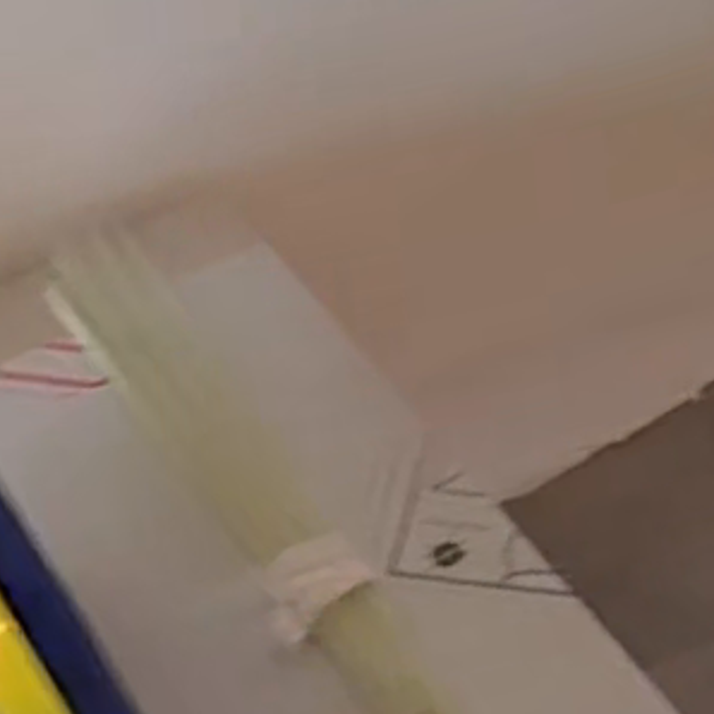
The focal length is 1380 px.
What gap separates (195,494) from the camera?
643mm

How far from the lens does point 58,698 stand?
484 mm

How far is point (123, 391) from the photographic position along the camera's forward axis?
70.5 cm

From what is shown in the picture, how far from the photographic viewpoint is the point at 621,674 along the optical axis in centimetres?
56.2

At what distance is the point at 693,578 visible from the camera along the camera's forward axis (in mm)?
1226

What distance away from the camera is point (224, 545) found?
0.62 meters

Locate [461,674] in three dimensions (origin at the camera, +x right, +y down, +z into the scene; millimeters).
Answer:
(45, 137, 585)

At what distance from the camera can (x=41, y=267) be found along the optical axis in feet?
2.58

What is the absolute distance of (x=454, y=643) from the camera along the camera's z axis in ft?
1.95

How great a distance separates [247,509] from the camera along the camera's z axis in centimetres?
63.1

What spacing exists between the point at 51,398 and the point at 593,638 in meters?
0.30

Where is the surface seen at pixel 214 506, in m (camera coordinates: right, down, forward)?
(-0.064, 0.069, 0.634)

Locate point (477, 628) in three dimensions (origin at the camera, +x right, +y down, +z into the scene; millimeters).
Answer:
(53, 119, 594)
